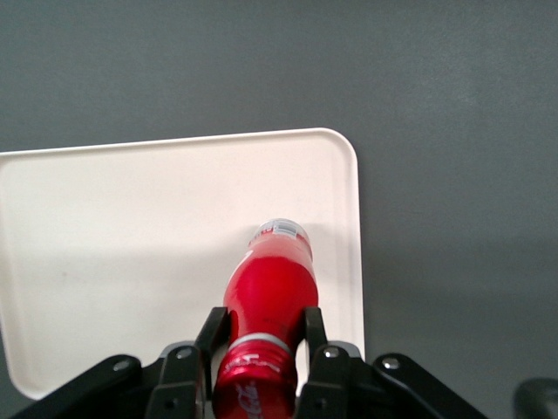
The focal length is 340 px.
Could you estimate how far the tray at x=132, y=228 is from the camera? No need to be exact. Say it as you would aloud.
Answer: Thirty-four centimetres.
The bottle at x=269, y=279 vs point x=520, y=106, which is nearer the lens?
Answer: The bottle at x=269, y=279.
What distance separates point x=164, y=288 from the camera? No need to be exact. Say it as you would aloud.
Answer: Thirty-five centimetres.
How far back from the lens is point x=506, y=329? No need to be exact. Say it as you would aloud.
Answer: Thirty-three centimetres.
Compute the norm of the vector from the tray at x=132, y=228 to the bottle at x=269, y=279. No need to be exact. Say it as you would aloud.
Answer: Twenty-three centimetres.
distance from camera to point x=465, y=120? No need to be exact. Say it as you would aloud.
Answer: Thirty-one centimetres.
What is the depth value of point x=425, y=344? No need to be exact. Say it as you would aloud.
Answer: Thirty-four centimetres.
